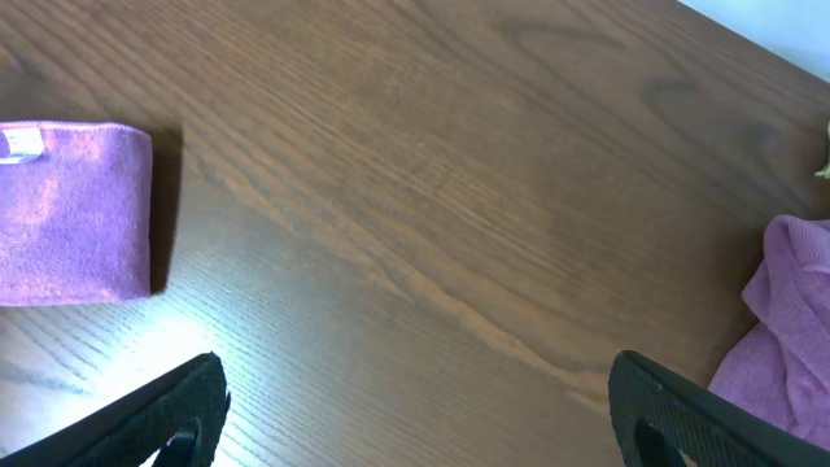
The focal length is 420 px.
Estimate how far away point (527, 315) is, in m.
0.335
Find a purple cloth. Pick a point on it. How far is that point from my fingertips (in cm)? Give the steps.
Where the fingertips would meet: pixel (410, 386), depth ≈ 9.5 cm
Purple cloth: pixel (73, 193), depth ≈ 28.8 cm
Ahead = object depth - fingertip depth = 28.8 - 9.5 = 19.3 cm
Right of the fingertips ≈ -23.3 cm
Down from the fingertips ≈ -6.1 cm
Total distance = √(ahead² + right² + down²) = √(19.3² + (-23.3)² + (-6.1)²) = 30.9 cm
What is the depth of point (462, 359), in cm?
32.9
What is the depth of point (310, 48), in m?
0.356
